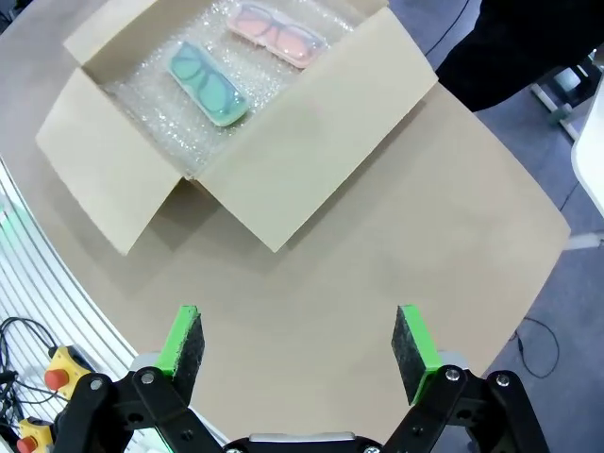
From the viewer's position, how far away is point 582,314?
4.183 feet

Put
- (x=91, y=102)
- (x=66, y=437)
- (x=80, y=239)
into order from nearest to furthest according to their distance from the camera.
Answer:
(x=66, y=437) → (x=91, y=102) → (x=80, y=239)

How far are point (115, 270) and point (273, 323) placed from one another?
0.236 meters

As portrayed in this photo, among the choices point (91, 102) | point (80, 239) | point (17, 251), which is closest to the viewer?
point (91, 102)

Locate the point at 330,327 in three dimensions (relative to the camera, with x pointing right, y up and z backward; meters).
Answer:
(0.036, -0.124, -0.433)

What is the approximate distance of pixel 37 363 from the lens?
1.774 ft

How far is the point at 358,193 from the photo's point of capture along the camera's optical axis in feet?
1.489

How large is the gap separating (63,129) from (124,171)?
13.1 cm

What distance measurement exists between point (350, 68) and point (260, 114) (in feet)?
0.423

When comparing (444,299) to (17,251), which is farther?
(17,251)

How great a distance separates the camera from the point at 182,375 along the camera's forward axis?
0.346 feet

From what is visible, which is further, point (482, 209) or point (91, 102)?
point (482, 209)

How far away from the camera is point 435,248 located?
17.65 inches

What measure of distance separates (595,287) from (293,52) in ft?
6.055

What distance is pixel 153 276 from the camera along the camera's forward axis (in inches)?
17.07

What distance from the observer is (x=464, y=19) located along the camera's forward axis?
1401 millimetres

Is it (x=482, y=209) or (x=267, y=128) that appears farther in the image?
(x=482, y=209)

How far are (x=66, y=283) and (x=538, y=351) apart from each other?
176.7 centimetres

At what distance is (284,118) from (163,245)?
234mm

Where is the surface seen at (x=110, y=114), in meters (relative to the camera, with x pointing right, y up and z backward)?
(-0.232, 0.143, -0.350)

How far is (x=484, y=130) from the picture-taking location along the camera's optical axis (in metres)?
0.470

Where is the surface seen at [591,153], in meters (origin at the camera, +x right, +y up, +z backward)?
(0.569, 0.157, -0.486)

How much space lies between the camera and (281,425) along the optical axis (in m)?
0.415
